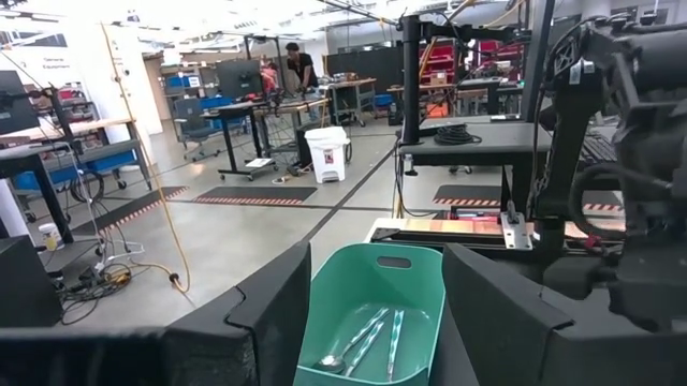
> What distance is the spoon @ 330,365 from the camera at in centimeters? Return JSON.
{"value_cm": 48.8}
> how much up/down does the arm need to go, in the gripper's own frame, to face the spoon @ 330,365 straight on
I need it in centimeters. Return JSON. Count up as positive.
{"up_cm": -33.5}
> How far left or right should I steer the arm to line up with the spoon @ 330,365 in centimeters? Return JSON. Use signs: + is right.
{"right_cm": -3.4}
